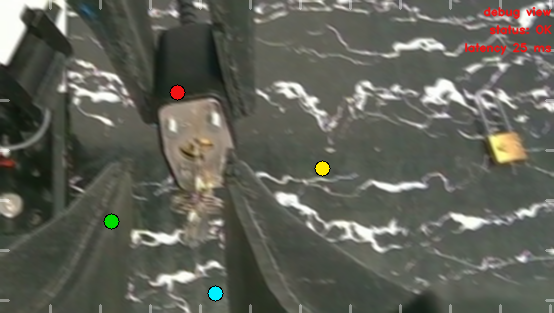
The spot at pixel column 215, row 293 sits 0.523 metres from the camera.
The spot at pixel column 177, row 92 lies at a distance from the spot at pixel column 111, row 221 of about 0.053 metres.
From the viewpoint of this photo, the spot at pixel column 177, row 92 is 0.150 metres away.
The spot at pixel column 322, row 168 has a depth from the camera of 0.581 metres.
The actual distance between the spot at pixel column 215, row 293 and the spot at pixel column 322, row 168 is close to 0.146 metres.
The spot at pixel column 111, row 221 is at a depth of 0.104 metres.
